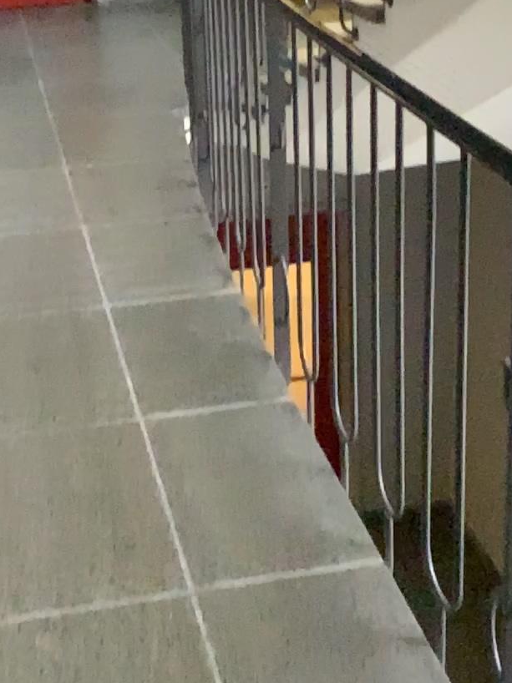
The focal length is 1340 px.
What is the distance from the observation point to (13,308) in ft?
12.1

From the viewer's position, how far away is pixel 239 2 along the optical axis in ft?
10.8

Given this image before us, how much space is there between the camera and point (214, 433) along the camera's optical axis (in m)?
3.03

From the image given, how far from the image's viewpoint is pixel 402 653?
2.31 metres

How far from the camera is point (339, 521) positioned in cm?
269

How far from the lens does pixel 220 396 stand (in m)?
3.19

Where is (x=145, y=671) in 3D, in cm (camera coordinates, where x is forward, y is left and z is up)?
(228, 18, -54)

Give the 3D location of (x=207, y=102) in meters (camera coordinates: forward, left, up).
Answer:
(3.47, 0.13, 0.63)

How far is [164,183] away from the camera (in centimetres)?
468

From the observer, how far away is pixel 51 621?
2402 millimetres

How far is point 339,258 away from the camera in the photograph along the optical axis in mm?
2682

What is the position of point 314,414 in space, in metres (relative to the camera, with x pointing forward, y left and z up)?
(3.04, -0.13, -0.16)
